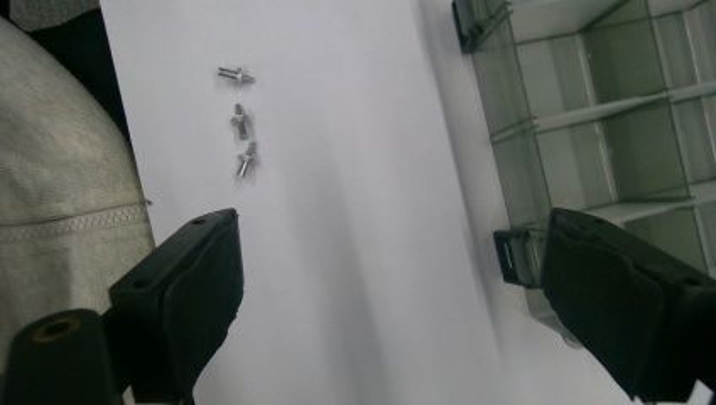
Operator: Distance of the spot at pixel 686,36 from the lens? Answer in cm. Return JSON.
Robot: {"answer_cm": 20.2}
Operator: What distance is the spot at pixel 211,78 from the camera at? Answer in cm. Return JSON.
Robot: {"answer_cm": 18.0}
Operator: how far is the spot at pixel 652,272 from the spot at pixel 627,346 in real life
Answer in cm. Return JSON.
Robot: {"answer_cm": 1.6}
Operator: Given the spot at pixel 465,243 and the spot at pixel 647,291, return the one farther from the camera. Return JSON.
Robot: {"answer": "spot at pixel 465,243"}
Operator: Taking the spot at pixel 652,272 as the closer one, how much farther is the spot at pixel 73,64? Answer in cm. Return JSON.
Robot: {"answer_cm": 19.1}
